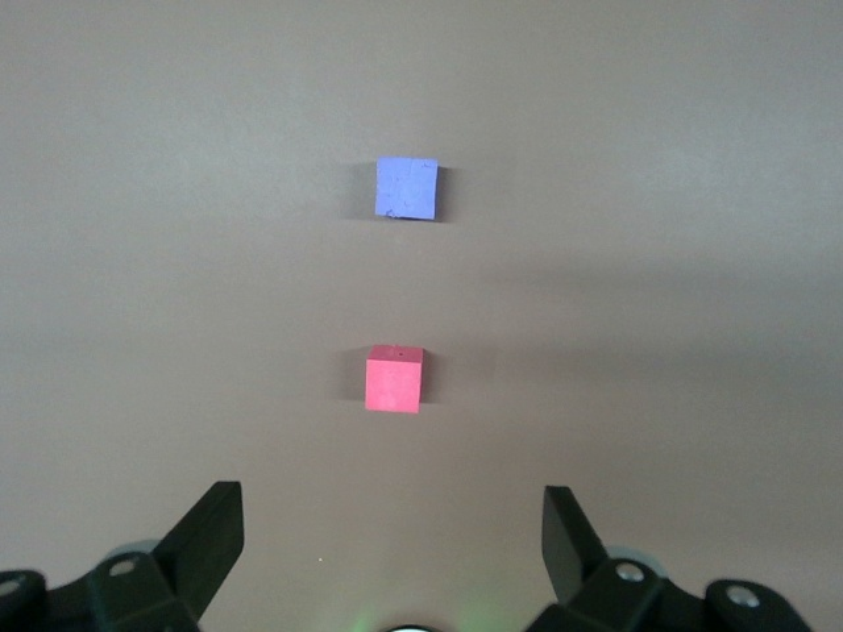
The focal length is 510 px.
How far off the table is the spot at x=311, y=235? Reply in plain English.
Its height is 0.000 metres.
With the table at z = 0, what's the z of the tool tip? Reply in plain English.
The tips are 0.447 metres up.
